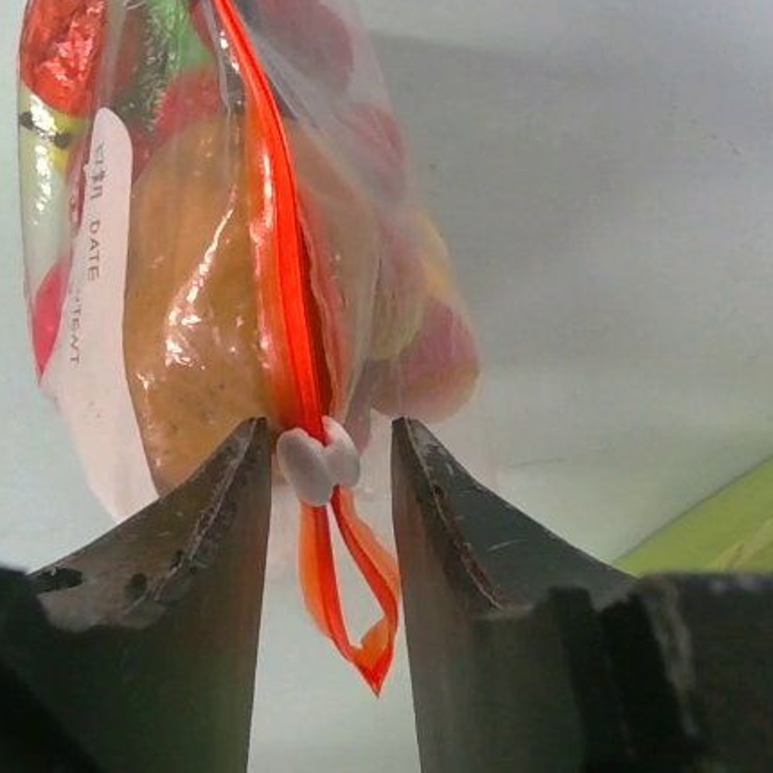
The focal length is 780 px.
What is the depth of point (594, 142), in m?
0.410
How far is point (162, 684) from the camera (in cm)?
5.3
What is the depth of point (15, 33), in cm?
33.2
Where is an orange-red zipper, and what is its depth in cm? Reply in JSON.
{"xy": [281, 261], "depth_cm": 14.7}
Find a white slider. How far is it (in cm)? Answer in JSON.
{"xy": [319, 466], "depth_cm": 14.7}
